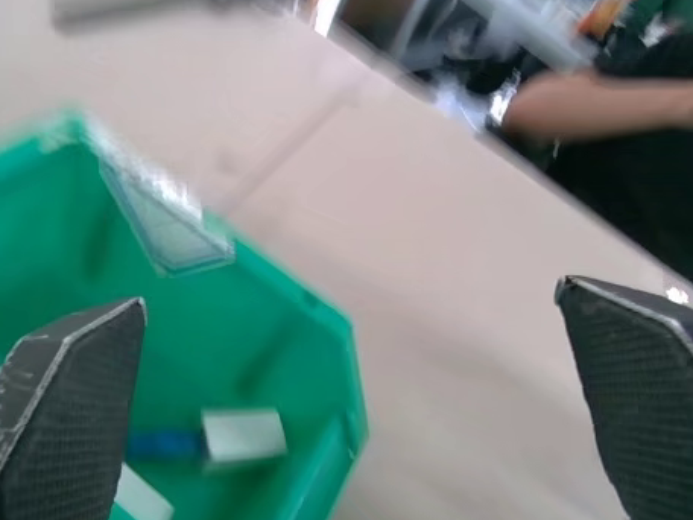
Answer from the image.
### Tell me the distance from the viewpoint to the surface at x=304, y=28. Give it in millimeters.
655 mm.

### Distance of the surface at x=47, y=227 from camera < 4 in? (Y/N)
N.

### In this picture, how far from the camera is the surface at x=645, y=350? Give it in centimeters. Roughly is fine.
8 cm.

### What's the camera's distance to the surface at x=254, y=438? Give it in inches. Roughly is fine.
10 in.

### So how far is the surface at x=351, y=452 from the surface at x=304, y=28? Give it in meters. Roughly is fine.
0.53 m.

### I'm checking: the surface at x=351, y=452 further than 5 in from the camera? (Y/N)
Y.

